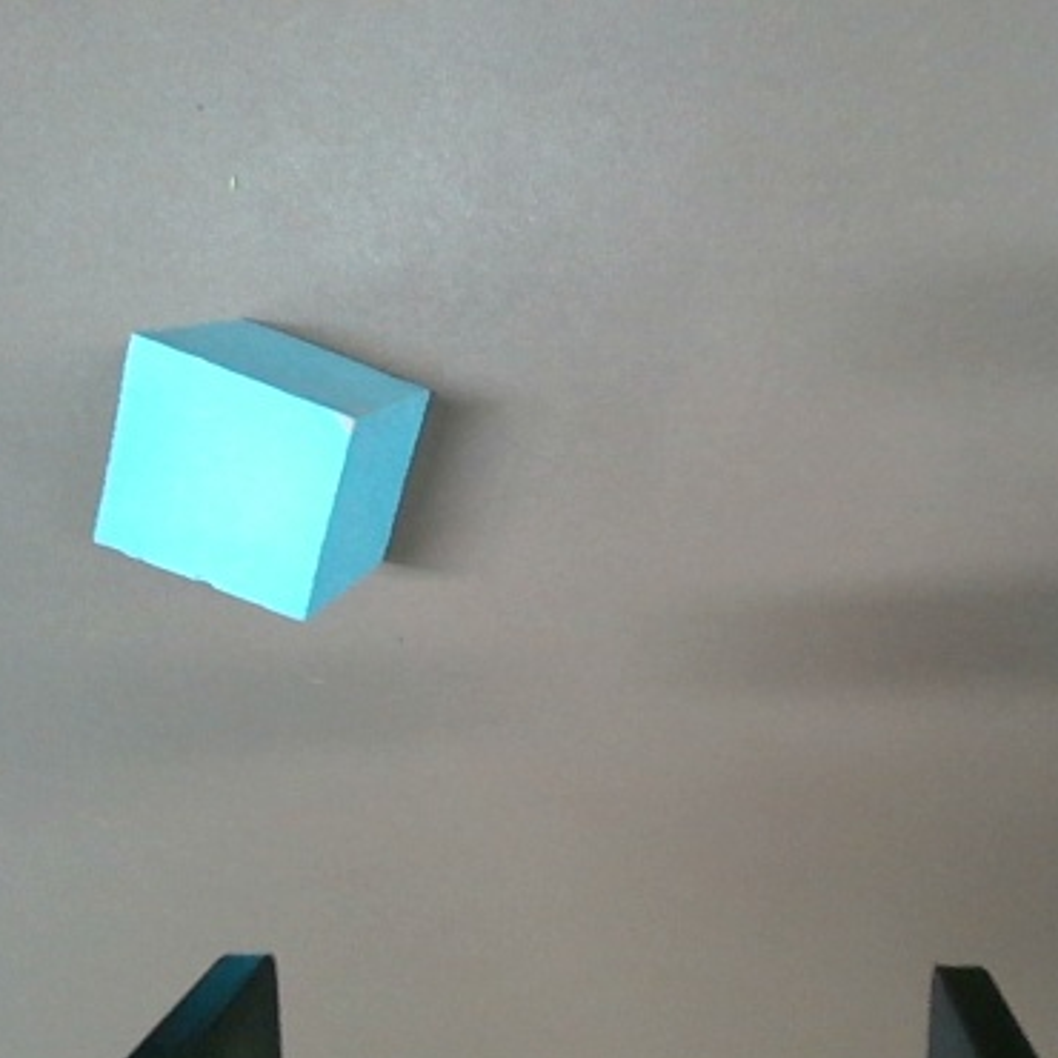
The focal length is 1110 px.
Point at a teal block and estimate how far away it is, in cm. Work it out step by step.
Location: (261, 447)
Edges: (119, 418), (396, 510)
Apparent size = sqrt((396 - 119)^2 + (510 - 418)^2) = 292 px
Actual size: about 7.9 cm
Depth = focal length * actual size / apparent size = 1110 * 7.9 / 292 = 30.0 cm
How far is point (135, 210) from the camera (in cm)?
32.7
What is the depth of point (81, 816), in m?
0.397
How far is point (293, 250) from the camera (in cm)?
32.6
